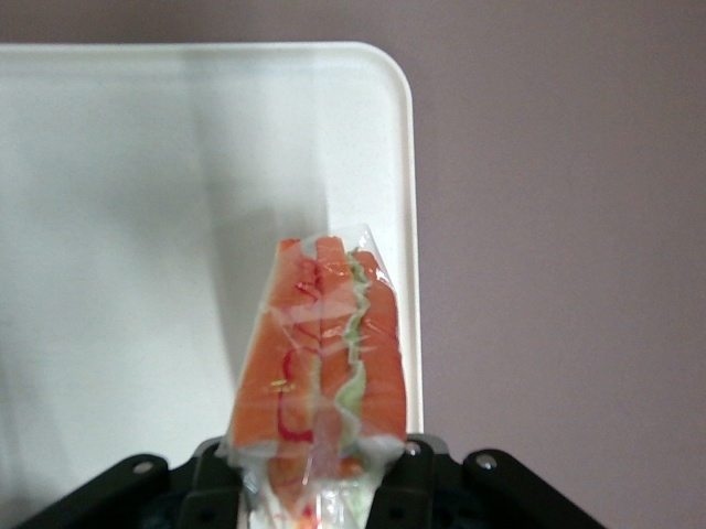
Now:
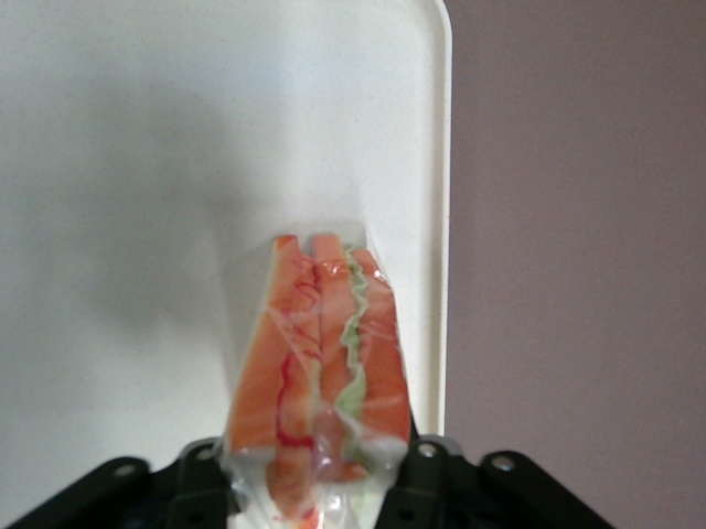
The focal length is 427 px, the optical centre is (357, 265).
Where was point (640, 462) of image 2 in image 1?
[586, 418]
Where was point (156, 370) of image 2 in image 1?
[204, 357]
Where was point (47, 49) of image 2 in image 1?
[119, 130]
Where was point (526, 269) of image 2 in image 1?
[482, 269]
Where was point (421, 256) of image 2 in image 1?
[398, 263]
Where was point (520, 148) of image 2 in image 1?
[472, 176]
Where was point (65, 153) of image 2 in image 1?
[133, 203]
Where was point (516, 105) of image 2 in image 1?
[468, 143]
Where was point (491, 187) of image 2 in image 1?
[451, 208]
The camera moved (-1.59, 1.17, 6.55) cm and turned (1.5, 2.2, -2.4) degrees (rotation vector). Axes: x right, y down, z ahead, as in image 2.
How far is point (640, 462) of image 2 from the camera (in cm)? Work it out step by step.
Match in image 1: (586, 418)
Lens distortion: small
Without the rotation = (586, 418) rotated by (-1.5, -2.2, 2.4) degrees = (561, 437)
Shift in x = 561 - 640 = -79 px
Pixels from centre = 561 - 357 = 204 px
Depth = (focal length × move right - pixels from centre × move ahead) / shift = (427 × (-1.59) - 204 × 6.55) / (-79) = (-678.93 - 1336.2) / (-79) = -2015.13 / (-79) = 25.5 cm
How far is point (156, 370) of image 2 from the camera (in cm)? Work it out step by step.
Match in image 1: (204, 357)
Lens distortion: small
Without the rotation = (204, 357) rotated by (-1.5, -2.2, 2.4) degrees = (180, 363)
Shift in x = 180 - 156 = 24 px
Pixels from centre = 180 - 357 = -177 px
Depth = (focal length × move right - pixels from centre × move ahead) / shift = (427 × (-1.59) - (-177) × 6.55) / 24 = (-678.93 - (-1159.35)) / 24 = 480.42 / 24 = 20.0 cm
